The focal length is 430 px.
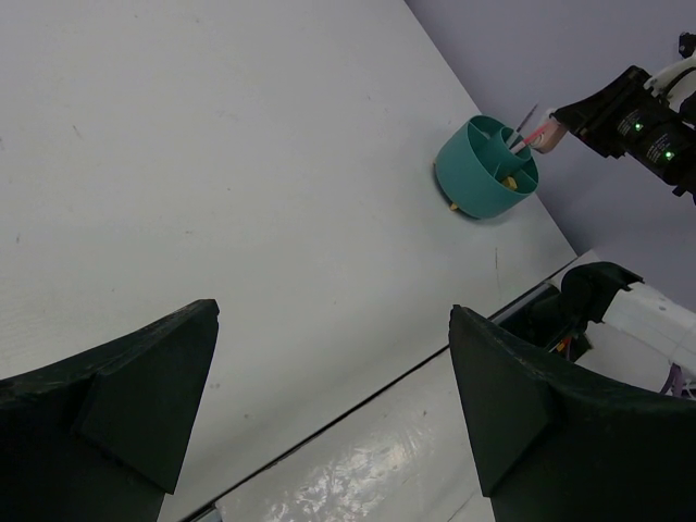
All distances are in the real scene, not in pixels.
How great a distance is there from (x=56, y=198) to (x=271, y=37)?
415 millimetres

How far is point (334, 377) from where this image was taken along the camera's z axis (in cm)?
45.3

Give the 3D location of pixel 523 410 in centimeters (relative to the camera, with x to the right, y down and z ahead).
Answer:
(3.5, 2.9, 8.6)

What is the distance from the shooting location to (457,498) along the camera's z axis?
459mm

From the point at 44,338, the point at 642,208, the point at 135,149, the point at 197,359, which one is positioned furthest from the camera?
the point at 642,208

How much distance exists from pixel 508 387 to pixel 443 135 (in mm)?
730

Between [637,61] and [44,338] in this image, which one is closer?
[44,338]

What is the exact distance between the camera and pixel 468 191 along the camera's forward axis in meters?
0.632

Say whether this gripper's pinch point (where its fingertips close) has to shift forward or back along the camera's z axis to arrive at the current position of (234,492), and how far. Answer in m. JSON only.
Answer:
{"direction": "forward", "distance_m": 0.208}

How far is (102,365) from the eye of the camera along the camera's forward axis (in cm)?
8.7

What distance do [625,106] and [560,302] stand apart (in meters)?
0.259

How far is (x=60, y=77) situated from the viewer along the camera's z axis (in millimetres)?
448

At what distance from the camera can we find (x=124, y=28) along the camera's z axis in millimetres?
519

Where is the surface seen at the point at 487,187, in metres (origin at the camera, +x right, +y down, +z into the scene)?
(0.200, -0.111, 0.610)

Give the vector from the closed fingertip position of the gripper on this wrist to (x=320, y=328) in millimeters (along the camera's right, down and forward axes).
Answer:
(-25, 53, 320)

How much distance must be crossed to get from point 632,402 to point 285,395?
385 mm

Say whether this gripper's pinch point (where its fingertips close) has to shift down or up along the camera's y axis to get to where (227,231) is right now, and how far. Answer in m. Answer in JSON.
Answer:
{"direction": "up", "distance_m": 0.054}

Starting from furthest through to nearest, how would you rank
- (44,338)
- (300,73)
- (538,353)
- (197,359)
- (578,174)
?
(578,174), (300,73), (44,338), (197,359), (538,353)

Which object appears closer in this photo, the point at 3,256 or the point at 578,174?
the point at 3,256

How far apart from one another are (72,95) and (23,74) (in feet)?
0.147

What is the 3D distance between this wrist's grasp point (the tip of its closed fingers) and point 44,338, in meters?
0.310

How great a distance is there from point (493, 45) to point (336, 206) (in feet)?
1.860

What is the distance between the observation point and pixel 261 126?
55.8 cm

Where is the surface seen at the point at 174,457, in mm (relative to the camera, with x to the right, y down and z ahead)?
(-47, 53, 116)

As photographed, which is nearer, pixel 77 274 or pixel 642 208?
pixel 77 274

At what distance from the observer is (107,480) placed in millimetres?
84

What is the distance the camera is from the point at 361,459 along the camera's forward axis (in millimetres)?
426
